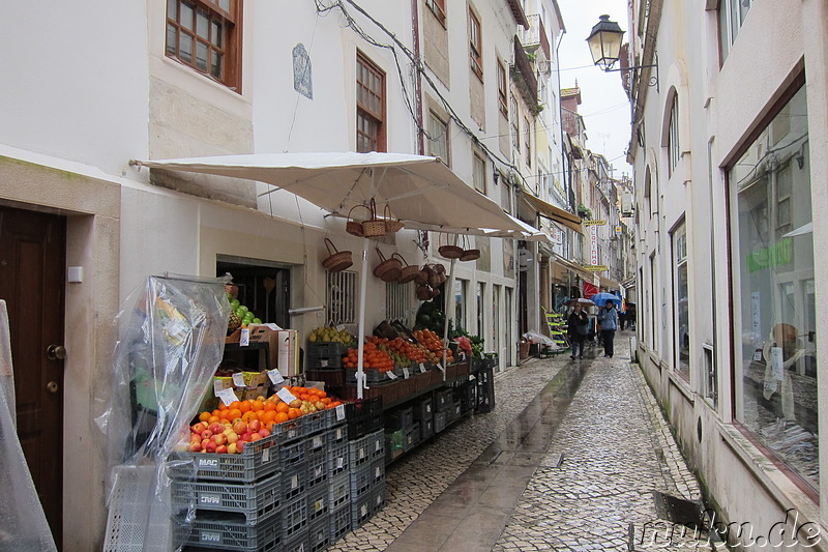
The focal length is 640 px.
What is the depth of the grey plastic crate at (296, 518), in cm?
458.6
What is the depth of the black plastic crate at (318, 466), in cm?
496.1
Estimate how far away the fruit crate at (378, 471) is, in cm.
588.3
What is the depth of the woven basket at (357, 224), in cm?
640.2
